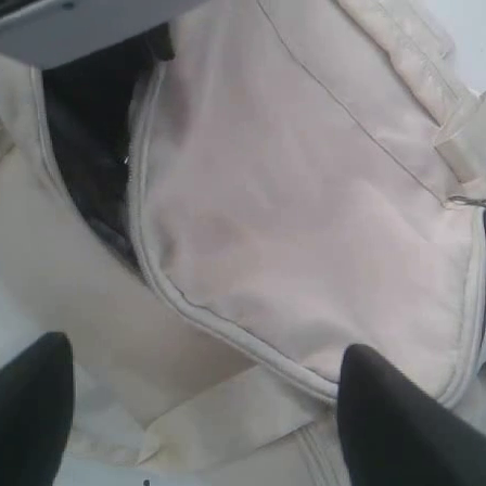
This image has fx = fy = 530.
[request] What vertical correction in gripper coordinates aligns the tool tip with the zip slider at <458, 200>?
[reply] 3.9 centimeters down
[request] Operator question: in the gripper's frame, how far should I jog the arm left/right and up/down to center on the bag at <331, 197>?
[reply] 8.9 centimeters right, 3.5 centimeters down
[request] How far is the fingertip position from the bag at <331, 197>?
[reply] 28.0 centimeters
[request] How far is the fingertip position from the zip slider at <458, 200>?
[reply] 32.9 centimeters
